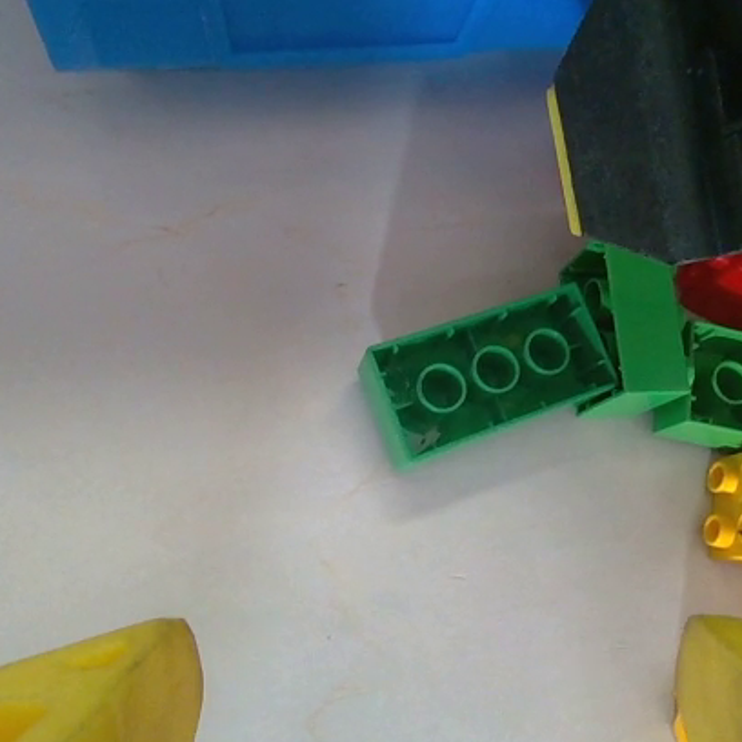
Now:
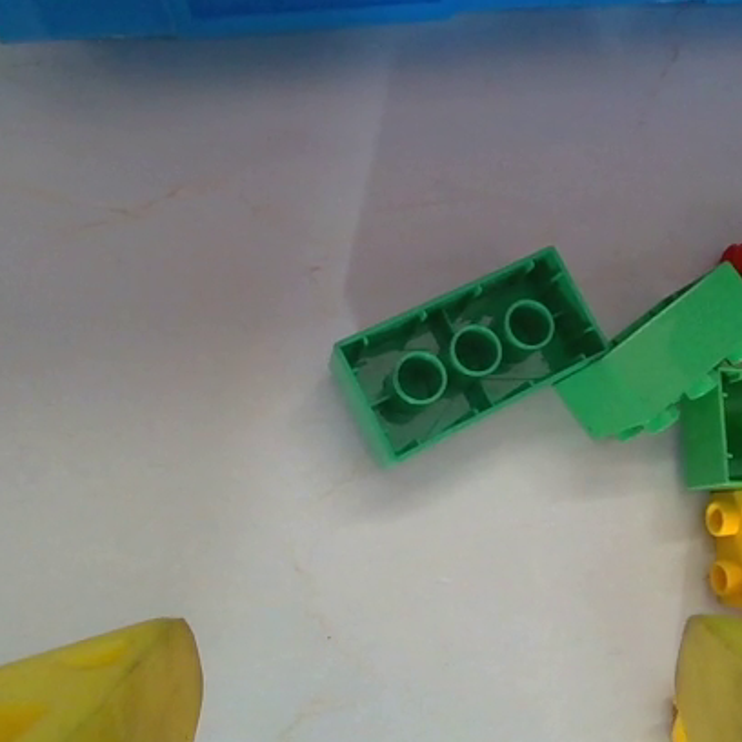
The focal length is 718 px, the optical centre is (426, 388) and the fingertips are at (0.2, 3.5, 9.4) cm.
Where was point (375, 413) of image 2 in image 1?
[398, 417]
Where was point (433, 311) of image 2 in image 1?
[460, 329]
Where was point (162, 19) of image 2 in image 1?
[204, 51]
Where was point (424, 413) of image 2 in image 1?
[443, 421]
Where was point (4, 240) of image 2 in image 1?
[51, 253]
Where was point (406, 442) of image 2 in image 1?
[425, 445]
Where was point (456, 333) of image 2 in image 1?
[478, 352]
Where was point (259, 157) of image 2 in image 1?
[291, 182]
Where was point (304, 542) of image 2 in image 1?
[330, 537]
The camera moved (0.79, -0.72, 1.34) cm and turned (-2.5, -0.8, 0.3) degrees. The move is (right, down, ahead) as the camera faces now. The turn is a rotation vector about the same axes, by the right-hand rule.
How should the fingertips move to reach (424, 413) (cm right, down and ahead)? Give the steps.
Same point in image 1: (443, 421)
Lens distortion: small
Corrected for the turn = (443, 421) rotated by (2.5, 0.8, -0.3) degrees = (453, 390)
Shift in x = 453 - 424 = 29 px
Pixels from centre = 453 - 426 = 27 px
Depth = (focal length · move right - pixels from centre · move ahead) / shift = (718 · 0.79 - 27 · 1.34) / 29 = (567.22 - 36.18) / 29 = 531.04 / 29 = 18.3 cm
Right of the camera = (x - centre x) · depth / focal length = (424 - 426) · 18.3 / 718 = -0.1 cm
Down from the camera = (y - centre y) · depth / focal length = (413 - 388) · 18.3 / 718 = 0.6 cm
Offset = (right, down, depth) - fingertips = (-0.1, 0.6, 18.3) - (0.2, 3.5, 9.4) = (-0.3, -2.9, 8.9) cm
Between the fingers? no
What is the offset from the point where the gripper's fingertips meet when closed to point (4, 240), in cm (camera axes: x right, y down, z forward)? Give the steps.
Same point in image 1: (51, 253)
Lens distortion: small
Corrected for the turn = (51, 253) rotated by (2.5, 0.8, -0.3) degrees = (60, 223)
Shift in x = 60 - 4 = 56 px
Pixels from centre = 60 - 426 = -366 px
Depth = (focal length · move right - pixels from centre · move ahead) / shift = (718 · 0.79 - (-366) · 1.34) / 56 = (567.22 - (-490.44)) / 56 = 1057.66 / 56 = 18.9 cm
Right of the camera ≈ -11.3 cm
Down from the camera ≈ -3.9 cm
Offset = (right, down, depth) - fingertips = (-11.3, -3.9, 18.9) - (0.2, 3.5, 9.4) = (-11.5, -7.4, 9.5) cm
Between the fingers? no
